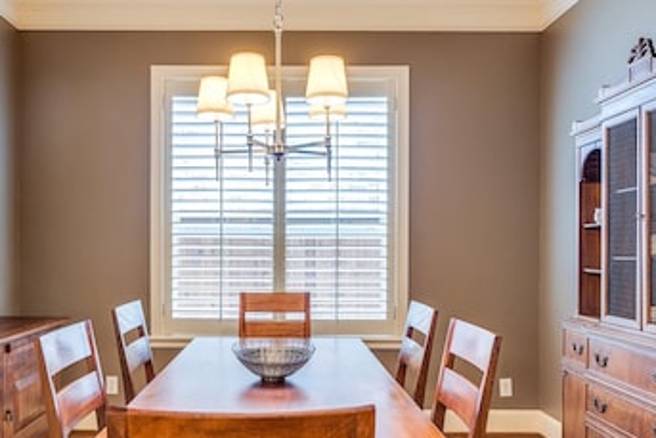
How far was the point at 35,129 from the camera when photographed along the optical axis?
4.08m

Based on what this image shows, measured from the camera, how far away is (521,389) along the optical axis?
4201 millimetres

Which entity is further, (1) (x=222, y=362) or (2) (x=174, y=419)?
(1) (x=222, y=362)

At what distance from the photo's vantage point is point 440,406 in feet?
6.91

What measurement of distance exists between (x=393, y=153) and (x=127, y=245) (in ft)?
6.18

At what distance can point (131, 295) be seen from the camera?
13.3 feet

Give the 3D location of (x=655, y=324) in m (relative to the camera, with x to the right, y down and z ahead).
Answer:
(1.23, 0.41, 2.46)

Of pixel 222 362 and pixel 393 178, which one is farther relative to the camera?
pixel 393 178

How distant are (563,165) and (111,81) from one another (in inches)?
116

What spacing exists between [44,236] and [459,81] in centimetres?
297

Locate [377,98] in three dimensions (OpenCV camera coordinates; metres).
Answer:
(0.32, -0.79, 4.21)

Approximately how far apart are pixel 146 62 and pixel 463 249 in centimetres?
246

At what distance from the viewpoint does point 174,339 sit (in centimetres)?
403

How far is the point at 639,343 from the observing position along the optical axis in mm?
2472

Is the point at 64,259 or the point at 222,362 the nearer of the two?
the point at 222,362

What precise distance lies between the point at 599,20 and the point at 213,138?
7.81ft

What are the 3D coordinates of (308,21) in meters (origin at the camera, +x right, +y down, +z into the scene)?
(-0.14, -1.29, 4.17)

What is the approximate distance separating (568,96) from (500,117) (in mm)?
480

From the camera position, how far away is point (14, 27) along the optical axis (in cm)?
402

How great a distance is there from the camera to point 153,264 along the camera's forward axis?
4067 millimetres

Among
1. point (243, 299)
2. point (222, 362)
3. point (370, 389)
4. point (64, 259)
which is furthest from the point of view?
point (64, 259)

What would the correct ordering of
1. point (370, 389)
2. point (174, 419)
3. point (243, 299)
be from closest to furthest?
point (174, 419) → point (370, 389) → point (243, 299)

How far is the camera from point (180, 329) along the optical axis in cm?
406
